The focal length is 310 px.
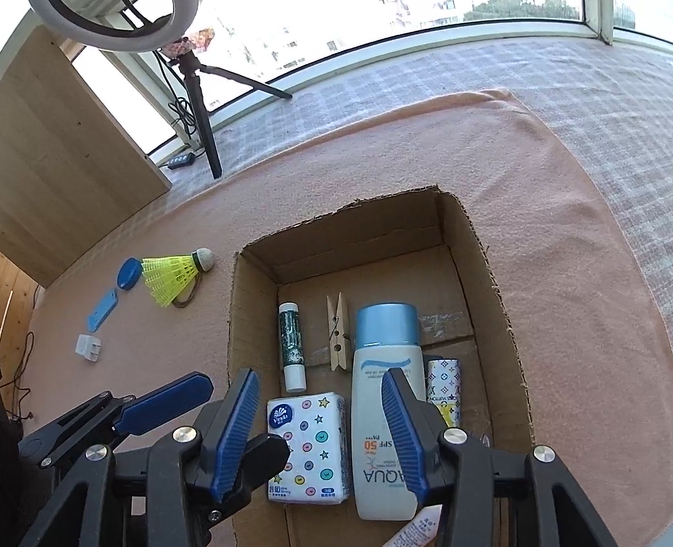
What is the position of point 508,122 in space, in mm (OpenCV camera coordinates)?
(194, -171, 280)

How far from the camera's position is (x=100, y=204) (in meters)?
0.44

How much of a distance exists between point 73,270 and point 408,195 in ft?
2.32

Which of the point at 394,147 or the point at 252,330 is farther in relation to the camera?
the point at 394,147

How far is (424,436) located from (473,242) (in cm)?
13.1

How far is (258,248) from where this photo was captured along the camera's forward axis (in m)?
0.23

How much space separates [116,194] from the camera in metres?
0.44

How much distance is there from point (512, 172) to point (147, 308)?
44.3 centimetres

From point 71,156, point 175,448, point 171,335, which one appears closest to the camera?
point 175,448

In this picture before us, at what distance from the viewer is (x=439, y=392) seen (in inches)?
7.07

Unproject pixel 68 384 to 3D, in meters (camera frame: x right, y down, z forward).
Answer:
(-0.449, 0.180, 0.350)

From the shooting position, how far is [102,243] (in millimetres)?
493

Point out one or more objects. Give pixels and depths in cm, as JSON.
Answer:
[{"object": "white charger plug", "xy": [88, 347], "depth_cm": 33.2}, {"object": "patterned tube", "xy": [444, 389], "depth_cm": 18.0}, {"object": "blue flat clip", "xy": [103, 308], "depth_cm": 38.0}, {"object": "small white tube", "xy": [411, 534], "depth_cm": 13.2}]

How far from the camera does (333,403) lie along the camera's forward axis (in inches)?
7.37

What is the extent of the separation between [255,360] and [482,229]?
207 millimetres

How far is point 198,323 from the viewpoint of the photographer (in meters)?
0.30

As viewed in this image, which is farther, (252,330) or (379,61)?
(379,61)

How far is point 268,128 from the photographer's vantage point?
433 mm
